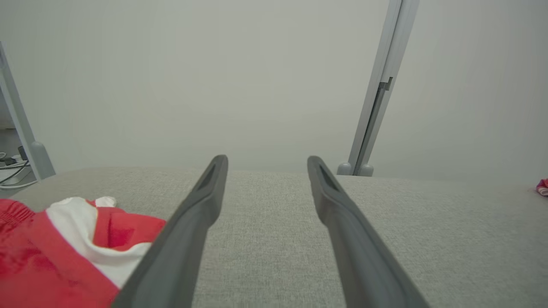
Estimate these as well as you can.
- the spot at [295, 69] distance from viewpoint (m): 0.52
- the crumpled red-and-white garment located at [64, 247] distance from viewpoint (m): 0.13
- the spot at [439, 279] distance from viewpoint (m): 0.18
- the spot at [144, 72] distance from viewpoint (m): 0.52
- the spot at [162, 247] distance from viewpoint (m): 0.06
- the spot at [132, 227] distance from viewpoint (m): 0.15
